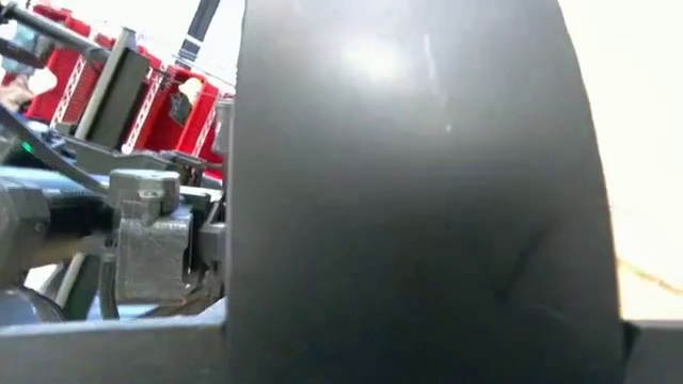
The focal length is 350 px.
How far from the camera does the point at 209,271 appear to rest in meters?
0.224

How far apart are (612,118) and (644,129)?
14 mm

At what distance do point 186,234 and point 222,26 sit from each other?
7.632 feet

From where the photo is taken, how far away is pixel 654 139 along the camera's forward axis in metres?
0.139

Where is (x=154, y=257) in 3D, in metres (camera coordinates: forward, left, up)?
(0.179, 0.096, -0.033)

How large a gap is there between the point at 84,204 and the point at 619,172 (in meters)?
0.282

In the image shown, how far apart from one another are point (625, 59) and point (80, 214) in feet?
0.981

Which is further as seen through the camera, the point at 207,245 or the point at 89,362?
the point at 207,245

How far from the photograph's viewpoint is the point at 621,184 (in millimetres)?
143

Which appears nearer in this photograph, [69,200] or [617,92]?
[617,92]

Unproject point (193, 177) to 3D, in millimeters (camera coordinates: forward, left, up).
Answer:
(453, 192, 21)

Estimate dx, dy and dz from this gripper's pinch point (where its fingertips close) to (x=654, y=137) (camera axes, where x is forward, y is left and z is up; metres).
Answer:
(0.030, -0.117, 0.041)

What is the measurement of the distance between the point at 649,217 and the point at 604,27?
10.1 cm

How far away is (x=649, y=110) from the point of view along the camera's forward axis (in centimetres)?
14.4

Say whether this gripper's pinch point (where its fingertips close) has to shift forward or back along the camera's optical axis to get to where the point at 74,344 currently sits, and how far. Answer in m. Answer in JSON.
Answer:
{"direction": "back", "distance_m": 0.073}

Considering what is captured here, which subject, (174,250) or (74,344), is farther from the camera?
(174,250)

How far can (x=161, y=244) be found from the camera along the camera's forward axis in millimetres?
180

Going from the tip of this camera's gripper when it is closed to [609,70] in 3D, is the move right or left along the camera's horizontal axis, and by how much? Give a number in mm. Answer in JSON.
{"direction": "right", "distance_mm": 117}

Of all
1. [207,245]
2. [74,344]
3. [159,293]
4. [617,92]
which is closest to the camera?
[74,344]

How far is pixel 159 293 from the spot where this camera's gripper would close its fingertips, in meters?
0.131

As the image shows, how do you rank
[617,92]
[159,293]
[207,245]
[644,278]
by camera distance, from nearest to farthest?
[644,278], [617,92], [159,293], [207,245]

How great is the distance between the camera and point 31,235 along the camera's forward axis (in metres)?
0.172

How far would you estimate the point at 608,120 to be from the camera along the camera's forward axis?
0.156 metres

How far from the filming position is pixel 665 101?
5.53 inches

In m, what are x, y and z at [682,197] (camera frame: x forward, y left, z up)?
(0.126, -0.126, -0.002)

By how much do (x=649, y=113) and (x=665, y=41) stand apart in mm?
34

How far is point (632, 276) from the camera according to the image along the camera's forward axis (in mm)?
131
